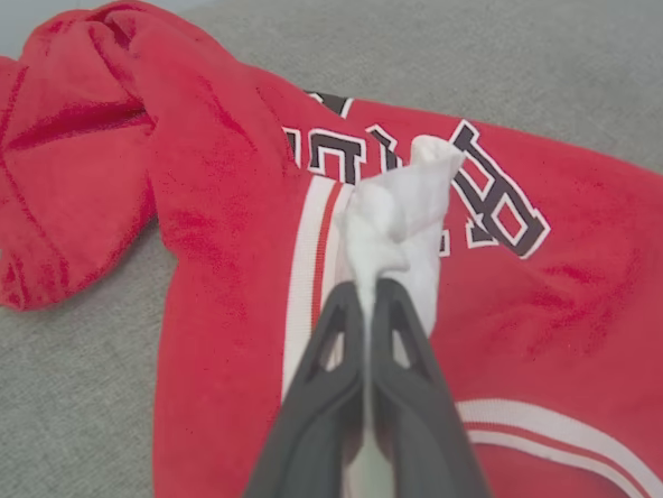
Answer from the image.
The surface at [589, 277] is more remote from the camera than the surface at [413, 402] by 0.139 meters.
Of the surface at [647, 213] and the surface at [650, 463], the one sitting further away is the surface at [647, 213].
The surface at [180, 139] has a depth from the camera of 0.232 meters.
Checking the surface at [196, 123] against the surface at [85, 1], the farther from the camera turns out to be the surface at [85, 1].
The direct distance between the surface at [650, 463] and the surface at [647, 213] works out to 0.102 meters.
